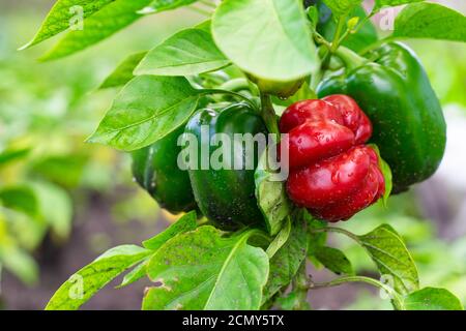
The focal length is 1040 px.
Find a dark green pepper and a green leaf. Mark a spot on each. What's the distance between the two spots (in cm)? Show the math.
Dark green pepper: pixel (396, 109), depth ≈ 65.8 cm
Green leaf: pixel (207, 272), depth ≈ 61.0 cm
Difference across the image ≈ 15.3 cm
Depth difference = 65.8 − 61.0 = 4.8 cm
Straight-line distance = √(difference across the image² + depth difference²) = √(15.3² + 4.8²) = 16.0 cm
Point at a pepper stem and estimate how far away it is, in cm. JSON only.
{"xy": [269, 115], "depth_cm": 62.9}
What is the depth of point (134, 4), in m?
0.696
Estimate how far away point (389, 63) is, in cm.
67.2
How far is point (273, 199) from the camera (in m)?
0.602
